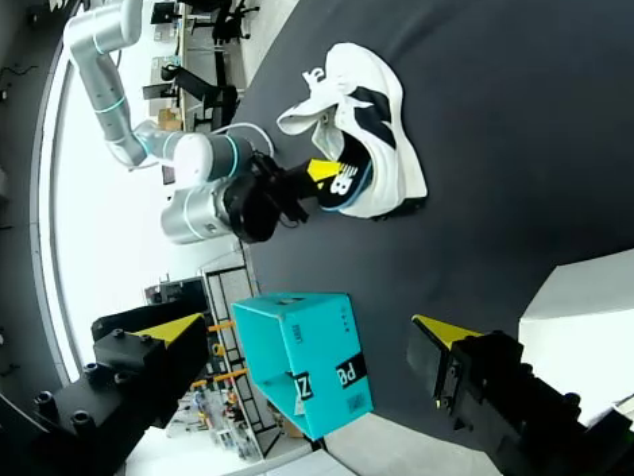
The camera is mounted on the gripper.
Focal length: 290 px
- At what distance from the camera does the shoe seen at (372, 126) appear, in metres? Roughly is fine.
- Somewhere near 0.34 m.
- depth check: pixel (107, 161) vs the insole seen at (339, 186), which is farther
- That's pixel (107, 161).
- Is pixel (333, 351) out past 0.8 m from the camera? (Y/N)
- N
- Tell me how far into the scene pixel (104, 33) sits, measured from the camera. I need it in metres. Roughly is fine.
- About 0.35 m.
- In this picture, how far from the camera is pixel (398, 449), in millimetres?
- Close to 1667 mm.
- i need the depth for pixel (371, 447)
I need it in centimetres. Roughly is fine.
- Close to 198 cm.
